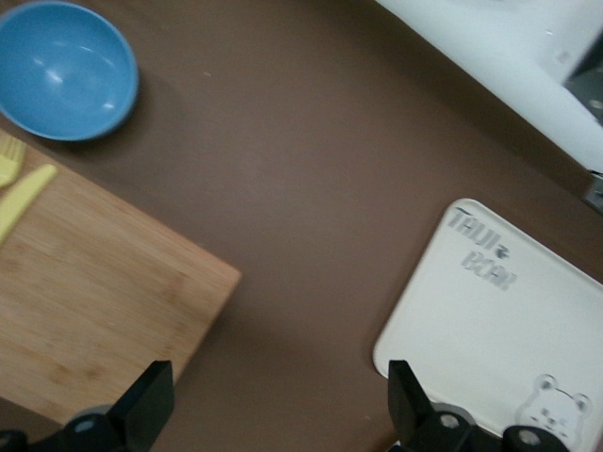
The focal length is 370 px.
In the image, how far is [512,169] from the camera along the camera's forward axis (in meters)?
0.515

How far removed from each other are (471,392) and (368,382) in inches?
5.94

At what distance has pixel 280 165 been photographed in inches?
17.75

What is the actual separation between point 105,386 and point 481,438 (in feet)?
1.368

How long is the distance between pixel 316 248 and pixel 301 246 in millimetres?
19

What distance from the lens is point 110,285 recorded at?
1.311ft

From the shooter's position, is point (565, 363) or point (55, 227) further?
point (565, 363)

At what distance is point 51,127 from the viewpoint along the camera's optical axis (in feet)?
1.225

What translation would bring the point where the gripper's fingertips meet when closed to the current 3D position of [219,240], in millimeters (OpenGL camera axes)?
(-92, 50, -272)

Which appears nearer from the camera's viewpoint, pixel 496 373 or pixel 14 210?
pixel 14 210

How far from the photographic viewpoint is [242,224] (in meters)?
0.442

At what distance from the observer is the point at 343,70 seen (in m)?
0.466

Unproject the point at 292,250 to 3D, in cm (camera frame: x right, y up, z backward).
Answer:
(-1.5, -2.5, -45.5)

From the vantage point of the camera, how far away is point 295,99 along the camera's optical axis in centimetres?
45.4

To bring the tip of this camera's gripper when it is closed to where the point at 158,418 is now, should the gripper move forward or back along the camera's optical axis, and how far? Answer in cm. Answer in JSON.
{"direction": "back", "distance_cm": 2.8}

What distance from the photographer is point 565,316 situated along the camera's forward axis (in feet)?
1.738

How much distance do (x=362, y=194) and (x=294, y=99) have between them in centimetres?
14.7

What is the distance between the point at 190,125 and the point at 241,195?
0.101 metres

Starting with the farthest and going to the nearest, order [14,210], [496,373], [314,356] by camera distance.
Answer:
[496,373] → [314,356] → [14,210]

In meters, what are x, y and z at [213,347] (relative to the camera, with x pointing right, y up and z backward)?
(-0.109, -0.140, -0.436)

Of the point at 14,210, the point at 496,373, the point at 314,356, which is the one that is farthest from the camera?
the point at 496,373

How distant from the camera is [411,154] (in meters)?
0.485

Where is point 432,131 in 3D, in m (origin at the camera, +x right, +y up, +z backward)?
(0.173, 0.133, -0.491)

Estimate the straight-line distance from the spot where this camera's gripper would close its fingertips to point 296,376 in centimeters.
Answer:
31.6

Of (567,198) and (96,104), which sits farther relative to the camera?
(567,198)

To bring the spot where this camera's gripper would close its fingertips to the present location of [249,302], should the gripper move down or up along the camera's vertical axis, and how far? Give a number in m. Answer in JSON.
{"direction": "down", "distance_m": 0.026}

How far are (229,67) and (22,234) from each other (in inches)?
11.61
